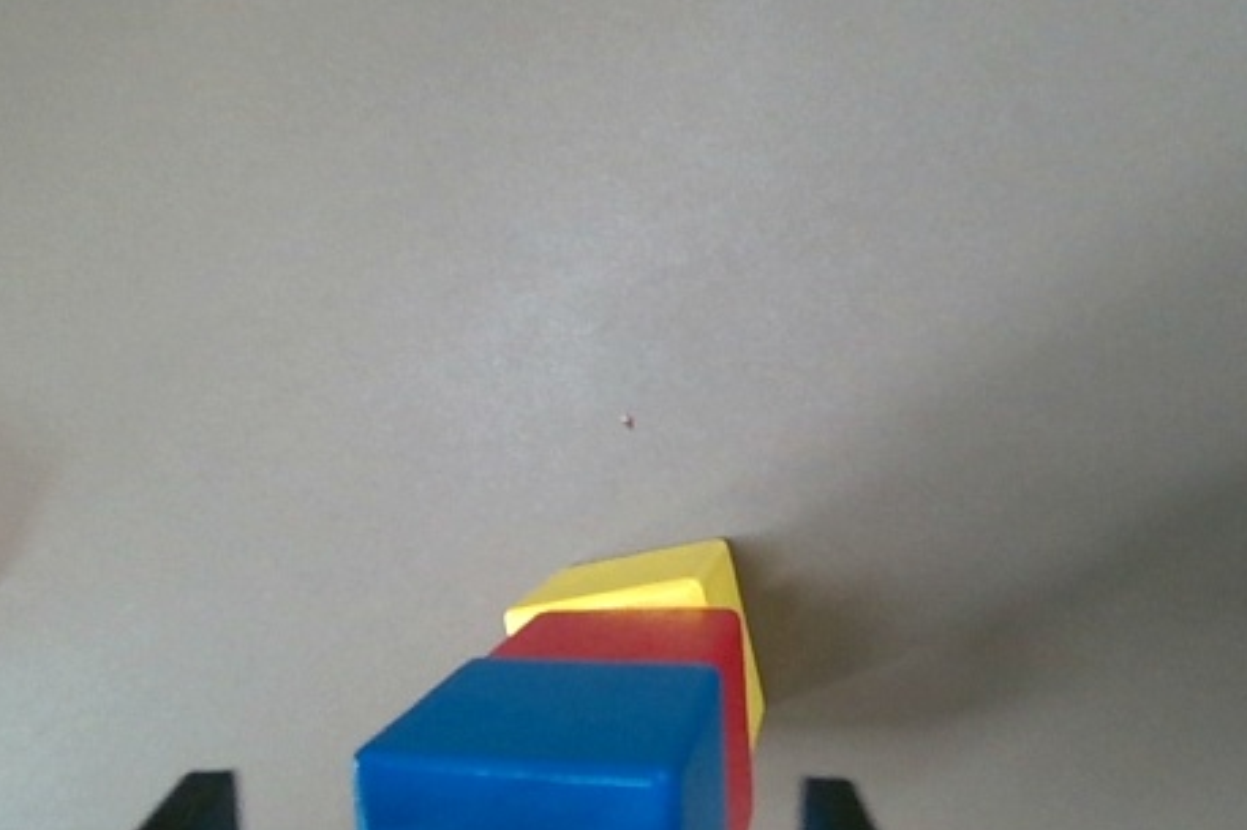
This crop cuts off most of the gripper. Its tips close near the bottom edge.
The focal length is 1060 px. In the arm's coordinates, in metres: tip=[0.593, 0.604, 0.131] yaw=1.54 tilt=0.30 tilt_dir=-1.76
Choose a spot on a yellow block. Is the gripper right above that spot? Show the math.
Yellow block: at (687, 575)
Where the gripper would land: (531, 814)
Gap right in the image ≈ 0.005 m
Gap up in the image ≈ 0.020 m
Image right, in the arm's axes = (cos(yaw), sin(yaw)) = (cos(1.54), sin(1.54)) = (0.031, 1.000)
Image up, in the arm's axes = (-sin(yaw), cos(yaw)) = (-1.000, 0.031)
Move = gap right × image right + gap up × image up = 0.005 × (0.031, 1.000) + 0.020 × (-1.000, 0.031) = (-0.020, 0.006) m
Goal = tip + move = (0.593, 0.604) + (-0.020, 0.006) = (0.573, 0.610) m
Length of the move = √((-0.020)² + 0.006²) = 0.021 m
Lined up (within 0.02 m)? 0.021 ≥ 0.02, so no
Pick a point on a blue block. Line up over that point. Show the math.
Blue block: at (543, 806)
Where the gripper would land: (531, 814)
Gap right in the image ≈ 0.007 m
Gap up in the image ≈ 0.008 m
Image right, in the arm's axes = (cos(yaw), sin(yaw)) = (cos(1.54), sin(1.54)) = (0.031, 1.000)
Image up, in the arm's axes = (-sin(yaw), cos(yaw)) = (-1.000, 0.031)
Move = gap right × image right + gap up × image up = 0.007 × (0.031, 1.000) + 0.008 × (-1.000, 0.031) = (-0.008, 0.007) m
Goal = tip + move = (0.593, 0.604) + (-0.008, 0.007) = (0.585, 0.611) m
Length of the move = √((-0.008)² + 0.007²) = 0.011 m
Already lined up (within 0.02 m)? 0.011 < 0.02, so yes
